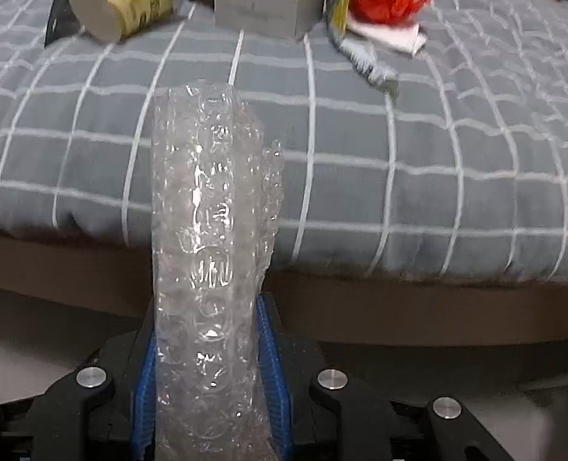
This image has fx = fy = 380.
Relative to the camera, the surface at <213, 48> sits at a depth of 243 millimetres.
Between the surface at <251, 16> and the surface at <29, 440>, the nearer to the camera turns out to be the surface at <29, 440>.
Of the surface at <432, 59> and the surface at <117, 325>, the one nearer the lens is the surface at <432, 59>.
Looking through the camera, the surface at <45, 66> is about 230 millimetres away.
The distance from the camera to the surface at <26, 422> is 58 millimetres.
